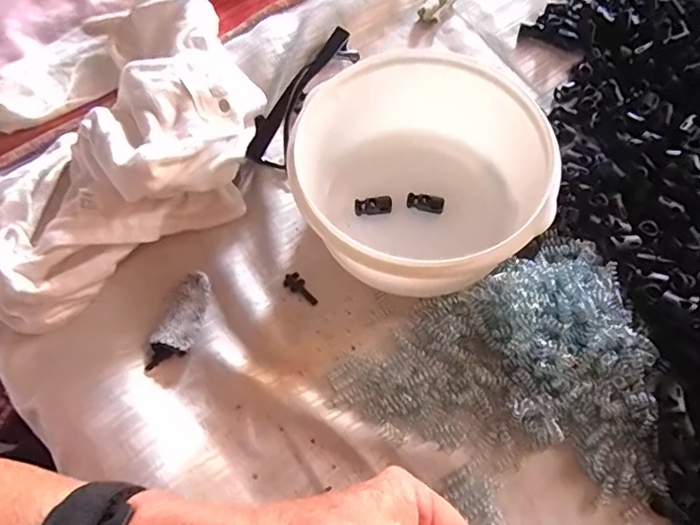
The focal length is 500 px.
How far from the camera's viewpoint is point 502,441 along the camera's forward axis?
0.300 m

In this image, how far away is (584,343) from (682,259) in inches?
3.60

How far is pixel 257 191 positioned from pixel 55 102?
0.197 metres

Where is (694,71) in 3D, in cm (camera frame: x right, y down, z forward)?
(26.1, -14.5, 36.3)

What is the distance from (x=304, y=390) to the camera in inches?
12.57

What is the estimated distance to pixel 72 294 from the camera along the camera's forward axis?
0.329 metres

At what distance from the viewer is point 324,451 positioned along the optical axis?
1.011 ft

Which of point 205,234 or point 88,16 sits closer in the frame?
point 205,234

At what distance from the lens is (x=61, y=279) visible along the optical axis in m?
0.322

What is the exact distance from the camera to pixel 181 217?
364mm

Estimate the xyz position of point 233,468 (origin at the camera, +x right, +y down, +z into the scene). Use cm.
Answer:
(-7.0, 12.5, 30.9)

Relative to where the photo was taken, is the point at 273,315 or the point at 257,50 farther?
the point at 257,50

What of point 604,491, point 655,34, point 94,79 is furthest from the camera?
point 94,79

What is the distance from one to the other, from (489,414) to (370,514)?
12.5cm

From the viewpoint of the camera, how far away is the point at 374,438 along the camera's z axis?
30.4cm

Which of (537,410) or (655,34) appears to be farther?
(655,34)

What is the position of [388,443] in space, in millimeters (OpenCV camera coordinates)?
(24, 110, 303)

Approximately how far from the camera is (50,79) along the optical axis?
1.422 feet

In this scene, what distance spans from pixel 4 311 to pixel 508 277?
0.327 metres

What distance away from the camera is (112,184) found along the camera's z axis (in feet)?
1.091

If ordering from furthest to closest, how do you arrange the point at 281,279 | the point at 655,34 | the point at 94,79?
1. the point at 94,79
2. the point at 655,34
3. the point at 281,279

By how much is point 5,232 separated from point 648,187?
436 millimetres

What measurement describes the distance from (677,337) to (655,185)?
0.110 meters
